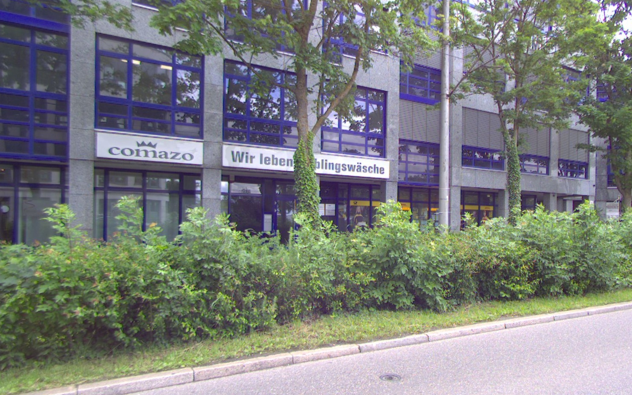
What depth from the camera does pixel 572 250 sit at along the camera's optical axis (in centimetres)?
790

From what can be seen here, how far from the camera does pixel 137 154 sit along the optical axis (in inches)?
537

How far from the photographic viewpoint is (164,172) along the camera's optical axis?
1699 centimetres

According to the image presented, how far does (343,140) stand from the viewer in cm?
1721

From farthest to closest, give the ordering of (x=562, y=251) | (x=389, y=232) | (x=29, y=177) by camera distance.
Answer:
(x=29, y=177), (x=562, y=251), (x=389, y=232)

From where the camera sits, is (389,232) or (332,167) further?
(332,167)

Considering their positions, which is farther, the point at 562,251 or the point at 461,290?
the point at 562,251

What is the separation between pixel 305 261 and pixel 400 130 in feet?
46.5

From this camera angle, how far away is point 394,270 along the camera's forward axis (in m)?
6.14

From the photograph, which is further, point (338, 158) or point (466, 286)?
point (338, 158)

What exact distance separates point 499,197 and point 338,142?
32.3 feet

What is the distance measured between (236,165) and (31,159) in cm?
662

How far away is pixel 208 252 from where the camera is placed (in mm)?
5186

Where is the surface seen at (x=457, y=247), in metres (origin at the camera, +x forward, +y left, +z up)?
(6.81, -2.36, -0.80)

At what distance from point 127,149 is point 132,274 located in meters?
10.2

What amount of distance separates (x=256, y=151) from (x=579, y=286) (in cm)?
1086

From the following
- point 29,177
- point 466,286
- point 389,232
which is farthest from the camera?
point 29,177

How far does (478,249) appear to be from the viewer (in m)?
6.98

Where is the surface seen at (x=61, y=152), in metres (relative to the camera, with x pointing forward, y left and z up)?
(13.54, 7.61, 1.26)

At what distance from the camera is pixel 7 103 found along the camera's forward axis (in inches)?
513

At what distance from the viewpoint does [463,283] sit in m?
7.14

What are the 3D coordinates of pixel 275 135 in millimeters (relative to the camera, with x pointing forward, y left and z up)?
(15863, 1445, 2186)

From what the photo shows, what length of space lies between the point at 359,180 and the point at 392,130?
3334 mm
